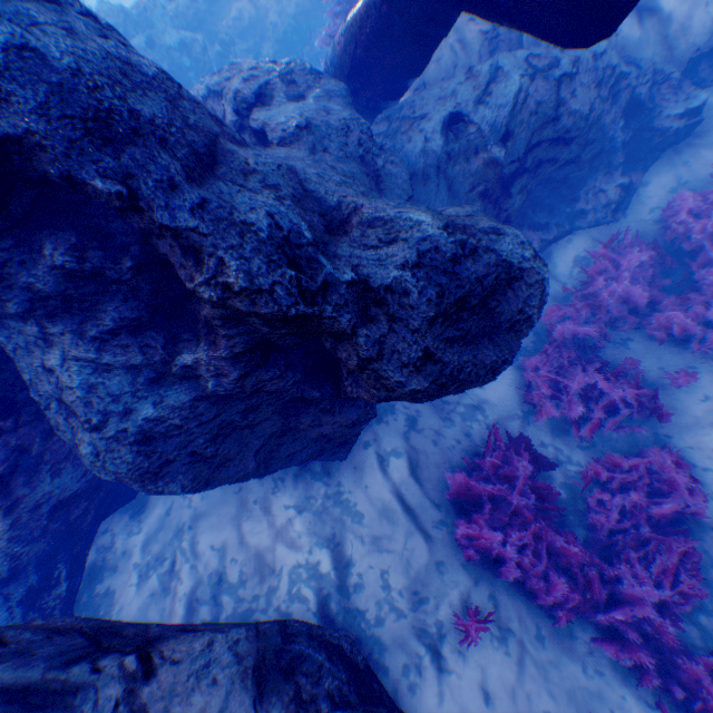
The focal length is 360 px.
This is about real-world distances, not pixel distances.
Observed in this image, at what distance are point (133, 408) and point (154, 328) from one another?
2.88ft

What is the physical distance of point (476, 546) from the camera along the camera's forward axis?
4.68m

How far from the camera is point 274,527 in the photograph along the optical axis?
5254 millimetres

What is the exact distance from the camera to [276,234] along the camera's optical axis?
296 cm

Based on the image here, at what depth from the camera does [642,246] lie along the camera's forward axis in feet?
21.5

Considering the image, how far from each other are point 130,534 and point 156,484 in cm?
290

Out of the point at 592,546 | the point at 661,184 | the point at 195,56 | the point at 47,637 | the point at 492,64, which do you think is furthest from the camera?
the point at 195,56

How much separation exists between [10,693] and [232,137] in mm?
4745

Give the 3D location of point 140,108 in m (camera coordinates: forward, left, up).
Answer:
(2.83, 1.71, 1.97)

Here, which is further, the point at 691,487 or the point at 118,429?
the point at 691,487

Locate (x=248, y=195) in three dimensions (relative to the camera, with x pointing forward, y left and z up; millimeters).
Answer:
(3174, 957, 1433)

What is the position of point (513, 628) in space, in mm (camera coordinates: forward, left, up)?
(4320, -1897, -3301)

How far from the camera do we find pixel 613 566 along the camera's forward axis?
180 inches

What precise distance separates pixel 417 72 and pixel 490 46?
284cm

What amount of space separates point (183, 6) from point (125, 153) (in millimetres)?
15107

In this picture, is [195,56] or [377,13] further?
[195,56]

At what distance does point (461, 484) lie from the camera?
516 cm

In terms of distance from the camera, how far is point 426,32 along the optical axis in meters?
4.41

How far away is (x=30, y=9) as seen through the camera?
103 inches

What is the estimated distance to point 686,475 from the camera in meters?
5.04

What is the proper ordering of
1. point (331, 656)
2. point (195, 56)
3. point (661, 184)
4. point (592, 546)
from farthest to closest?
point (195, 56)
point (661, 184)
point (592, 546)
point (331, 656)

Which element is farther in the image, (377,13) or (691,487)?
(691,487)

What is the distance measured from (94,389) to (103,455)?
69 centimetres
